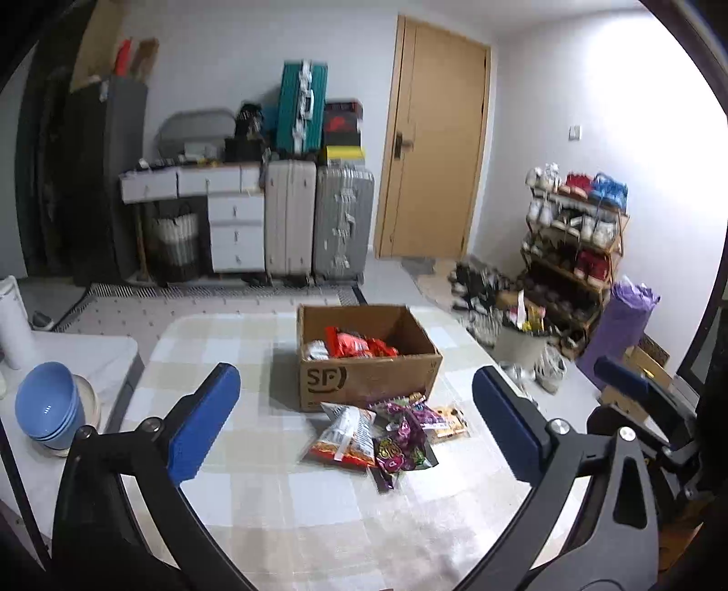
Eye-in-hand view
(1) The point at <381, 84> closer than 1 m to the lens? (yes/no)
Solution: no
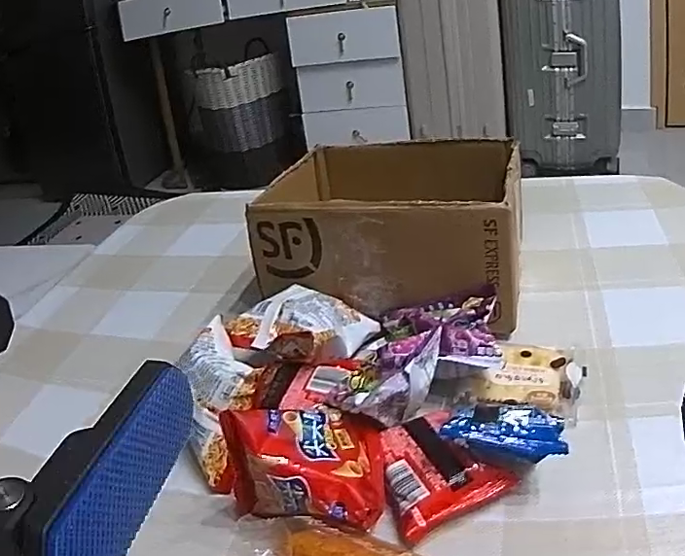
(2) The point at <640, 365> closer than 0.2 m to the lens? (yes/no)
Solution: no
